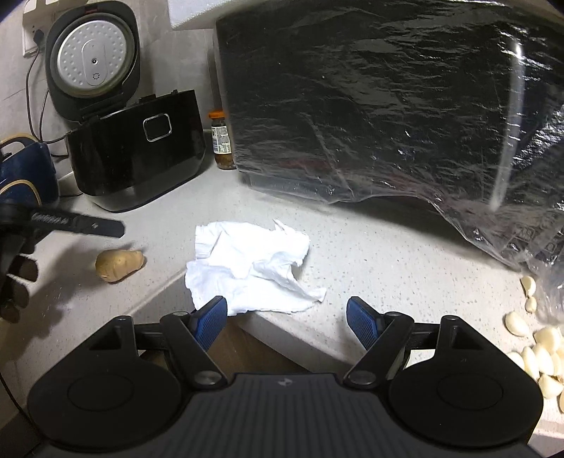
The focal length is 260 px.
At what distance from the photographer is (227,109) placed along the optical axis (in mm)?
335

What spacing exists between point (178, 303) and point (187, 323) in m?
0.186

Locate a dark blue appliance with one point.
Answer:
(25, 173)

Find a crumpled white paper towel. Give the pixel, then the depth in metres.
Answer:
(252,262), 0.231 metres

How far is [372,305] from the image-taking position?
0.686ft

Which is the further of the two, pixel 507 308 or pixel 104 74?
pixel 104 74

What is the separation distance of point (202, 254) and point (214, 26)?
0.996ft

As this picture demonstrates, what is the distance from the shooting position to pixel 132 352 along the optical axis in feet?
0.201

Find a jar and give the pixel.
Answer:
(222, 141)

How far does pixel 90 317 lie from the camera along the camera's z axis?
0.212 m

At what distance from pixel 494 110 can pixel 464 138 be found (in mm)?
39

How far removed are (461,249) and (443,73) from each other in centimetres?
19.0

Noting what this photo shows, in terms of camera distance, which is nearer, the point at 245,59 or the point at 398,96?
the point at 398,96

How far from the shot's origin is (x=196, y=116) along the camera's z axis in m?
0.428

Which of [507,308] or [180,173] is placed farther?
[180,173]

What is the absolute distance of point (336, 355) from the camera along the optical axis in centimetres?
17.5

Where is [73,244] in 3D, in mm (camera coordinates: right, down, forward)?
(-354, 13, 330)

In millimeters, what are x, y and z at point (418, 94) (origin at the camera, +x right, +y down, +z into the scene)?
(109, -117, 176)

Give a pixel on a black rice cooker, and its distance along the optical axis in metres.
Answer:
(136,160), 0.358 metres

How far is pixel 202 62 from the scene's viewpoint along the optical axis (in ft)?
1.569

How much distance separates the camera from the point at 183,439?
3.5 centimetres
